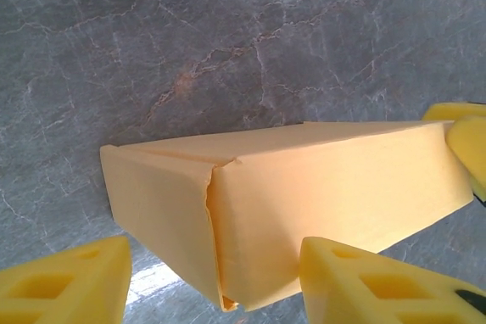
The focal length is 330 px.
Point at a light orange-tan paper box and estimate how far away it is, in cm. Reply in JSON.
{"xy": [225, 206], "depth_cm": 9.3}
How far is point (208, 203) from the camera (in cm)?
9.6
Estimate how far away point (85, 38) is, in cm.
16.5
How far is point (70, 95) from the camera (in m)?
0.163
